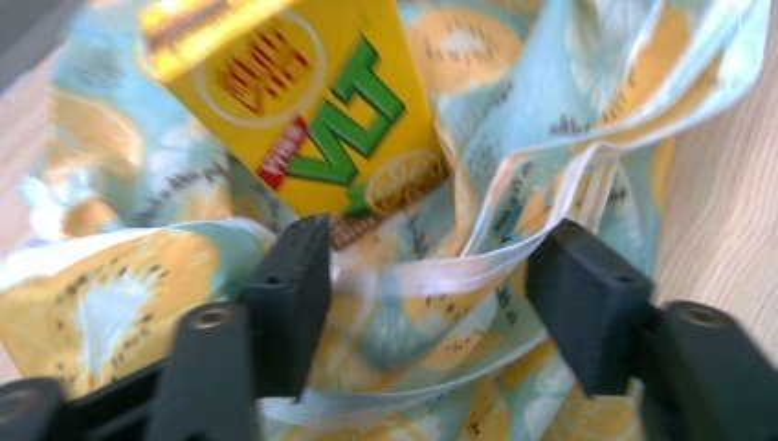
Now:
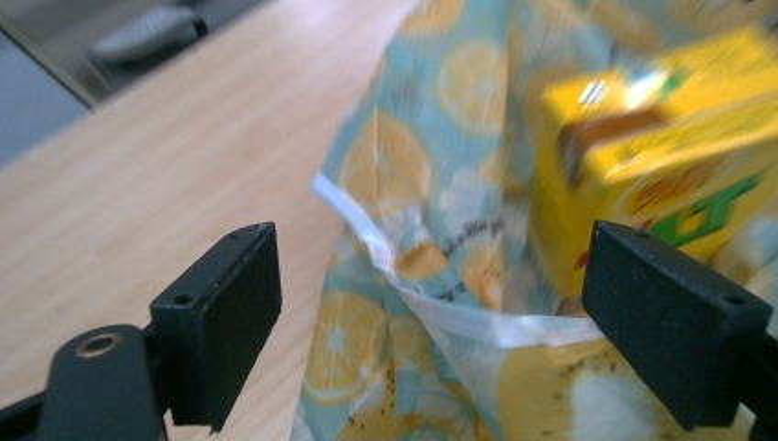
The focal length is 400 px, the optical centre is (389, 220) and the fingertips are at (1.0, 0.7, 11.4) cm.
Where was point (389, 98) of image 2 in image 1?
[74, 76]
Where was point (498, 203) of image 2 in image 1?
[212, 151]
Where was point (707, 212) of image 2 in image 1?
[362, 95]
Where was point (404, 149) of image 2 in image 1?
[103, 123]
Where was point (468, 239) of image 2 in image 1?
[179, 192]
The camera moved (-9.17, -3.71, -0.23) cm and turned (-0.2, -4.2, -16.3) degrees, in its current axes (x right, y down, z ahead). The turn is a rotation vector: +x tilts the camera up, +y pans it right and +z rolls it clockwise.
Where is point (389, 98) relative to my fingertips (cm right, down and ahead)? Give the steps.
In image 1: (74, 76)
Lens distortion: small
With the camera's turn undone = (74, 76) rotated by (0.2, 4.2, 16.3) degrees = (168, 7)
Disparity in x = 168 - 389 = -221 px
Pixels from centre = 168 - 389 = -221 px
Depth = (focal length * move right - pixels from centre * move ahead) / disparity = (400 * (-9.17) - (-221) * (-0.23)) / (-221) = (-3668 - 50.83) / (-221) = -3718.83 / (-221) = 16.8 cm
Right of the camera = (x - centre x) * depth / focal length = (389 - 389) * 16.8 / 400 = 0.0 cm
Down from the camera = (y - centre y) * depth / focal length = (98 - 220) * 16.8 / 400 = -5.1 cm
From the fingertips = (right, down, depth) - fingertips = (0.0, -5.1, 16.8) - (1.0, 0.7, 11.4) = (-1.0, -5.8, 5.4) cm
Between the fingers? no
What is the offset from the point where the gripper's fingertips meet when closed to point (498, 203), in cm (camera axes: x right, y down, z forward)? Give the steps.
In image 1: (212, 151)
Lens distortion: small
With the camera's turn undone = (212, 151) rotated by (0.2, 4.2, 16.3) degrees = (271, 110)
Disparity in x = 271 - 498 = -227 px
Pixels from centre = 271 - 389 = -118 px
Depth = (focal length * move right - pixels from centre * move ahead) / disparity = (400 * (-9.17) - (-118) * (-0.23)) / (-227) = (-3668 - 27.14) / (-227) = -3695.14 / (-227) = 16.3 cm
Right of the camera = (x - centre x) * depth / focal length = (498 - 389) * 16.3 / 400 = 4.4 cm
Down from the camera = (y - centre y) * depth / focal length = (203 - 220) * 16.3 / 400 = -0.7 cm
From the fingertips = (right, down, depth) - fingertips = (4.4, -0.7, 16.3) - (1.0, 0.7, 11.4) = (3.4, -1.4, 4.9) cm
Between the fingers? no
